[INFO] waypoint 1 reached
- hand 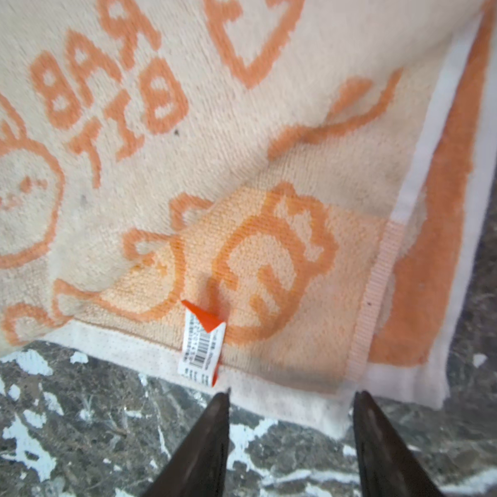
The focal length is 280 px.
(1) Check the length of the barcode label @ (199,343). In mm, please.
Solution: About 31 millimetres
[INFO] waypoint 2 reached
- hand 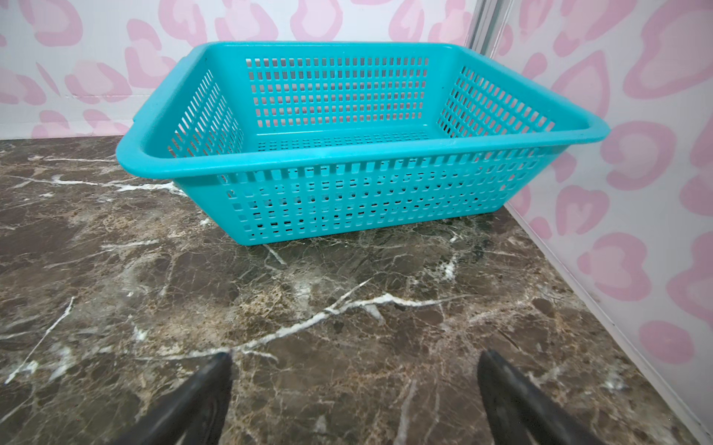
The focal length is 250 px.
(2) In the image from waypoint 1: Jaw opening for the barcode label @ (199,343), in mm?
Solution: About 17 millimetres
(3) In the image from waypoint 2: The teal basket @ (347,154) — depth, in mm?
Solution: About 148 millimetres
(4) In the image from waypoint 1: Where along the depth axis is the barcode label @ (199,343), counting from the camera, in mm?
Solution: About 115 millimetres
